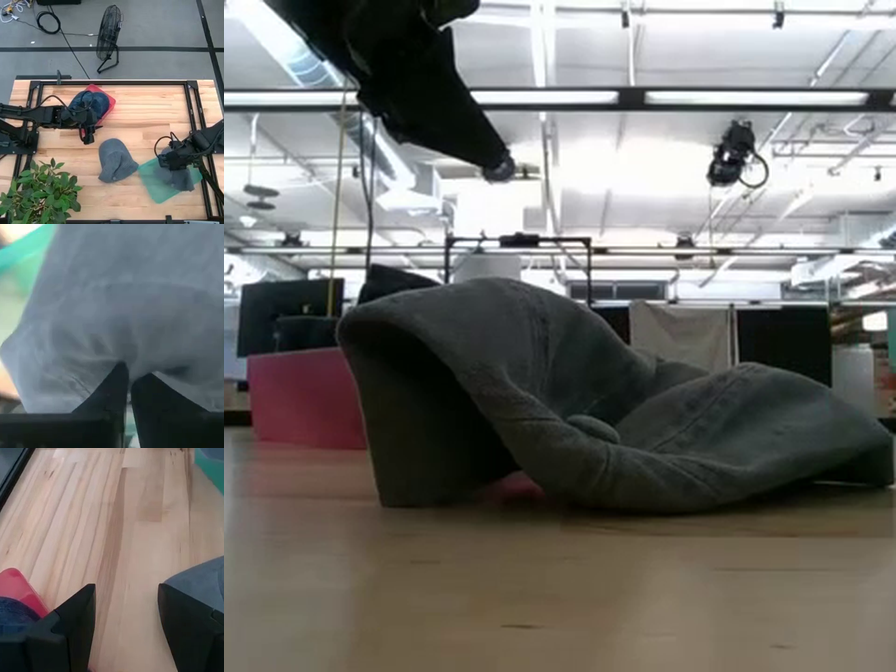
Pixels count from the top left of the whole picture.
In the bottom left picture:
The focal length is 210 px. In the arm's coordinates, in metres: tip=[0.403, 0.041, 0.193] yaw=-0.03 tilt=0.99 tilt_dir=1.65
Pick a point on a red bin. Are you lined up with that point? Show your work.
Red bin: pixel (4, 588)
Going straight down, the gripper lands at: (143, 663)
Error right in the picture: about -0.177 m
Error up in the picture: about 0.087 m
Picture right, in the arm's axes = (cos(yaw), sin(yaw)) = (cos(-0.03), sin(-0.03)) = (1.000, -0.030)
Picture up, in the arm's axes = (-sin(yaw), cos(yaw)) = (0.030, 1.000)
Move = error right * picture right + error up * picture up = -0.177 * (1.000, -0.030) + 0.087 * (0.030, 1.000) = (-0.174, 0.092) m
Goal = tip + move = (0.403, 0.041) + (-0.174, 0.092) = (0.229, 0.133) m
Distance to move = sqrt((-0.174)^2 + 0.092^2) = 0.197 m
Lined up (within 0.02 m)? 0.197 >= 0.02, so no
